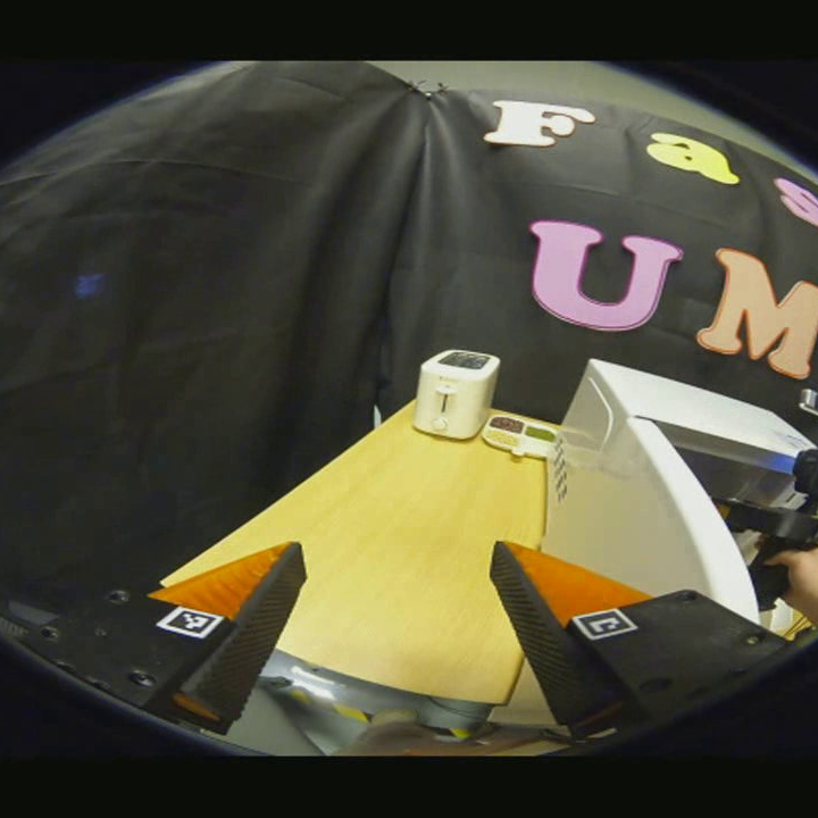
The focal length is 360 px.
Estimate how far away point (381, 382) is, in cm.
89.4
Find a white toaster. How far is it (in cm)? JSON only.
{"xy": [455, 393], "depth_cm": 60.4}
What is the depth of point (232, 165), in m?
0.368
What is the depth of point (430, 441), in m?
0.638
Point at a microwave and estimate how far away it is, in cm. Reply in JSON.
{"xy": [700, 426], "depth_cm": 27.3}
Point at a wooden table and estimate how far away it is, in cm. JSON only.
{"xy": [405, 535], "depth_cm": 40.1}
